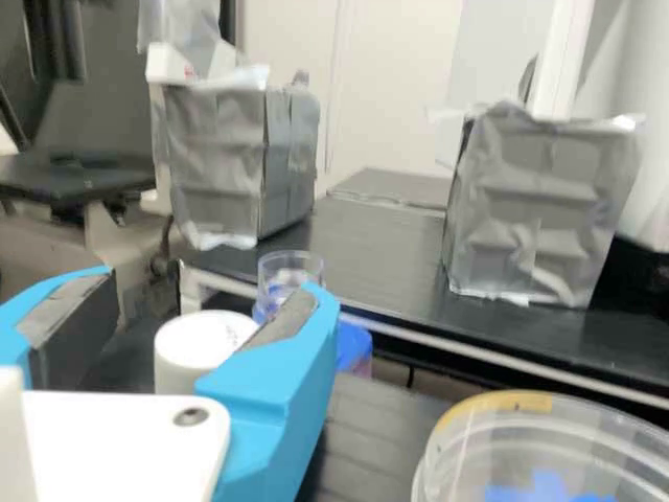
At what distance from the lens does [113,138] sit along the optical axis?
98.5cm

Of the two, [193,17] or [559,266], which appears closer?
[559,266]

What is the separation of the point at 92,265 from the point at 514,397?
1.281ft

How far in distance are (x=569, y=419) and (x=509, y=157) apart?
6.50 inches

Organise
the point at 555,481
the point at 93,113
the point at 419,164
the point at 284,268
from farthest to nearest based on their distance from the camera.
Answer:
the point at 419,164, the point at 93,113, the point at 284,268, the point at 555,481

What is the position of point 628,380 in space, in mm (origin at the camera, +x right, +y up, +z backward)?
(140, -63, -223)

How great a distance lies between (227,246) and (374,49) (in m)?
0.88

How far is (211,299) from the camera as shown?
12.34 inches

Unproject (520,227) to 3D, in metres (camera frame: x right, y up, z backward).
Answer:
(0.113, 0.014, -0.284)

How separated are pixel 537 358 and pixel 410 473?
12.0 centimetres

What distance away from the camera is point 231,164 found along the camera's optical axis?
1.138 ft

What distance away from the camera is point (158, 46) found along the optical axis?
32.6 centimetres

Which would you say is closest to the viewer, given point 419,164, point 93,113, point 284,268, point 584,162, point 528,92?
point 284,268

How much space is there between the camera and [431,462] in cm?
12.7

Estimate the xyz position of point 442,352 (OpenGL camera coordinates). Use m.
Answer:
(0.061, -0.061, -0.270)

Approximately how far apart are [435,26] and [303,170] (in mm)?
788

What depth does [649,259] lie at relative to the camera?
0.986 feet

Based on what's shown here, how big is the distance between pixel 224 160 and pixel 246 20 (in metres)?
0.97

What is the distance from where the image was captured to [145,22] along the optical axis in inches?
12.95

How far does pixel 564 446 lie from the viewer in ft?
0.49

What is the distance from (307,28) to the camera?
3.624 ft

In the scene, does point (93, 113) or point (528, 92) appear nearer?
point (528, 92)
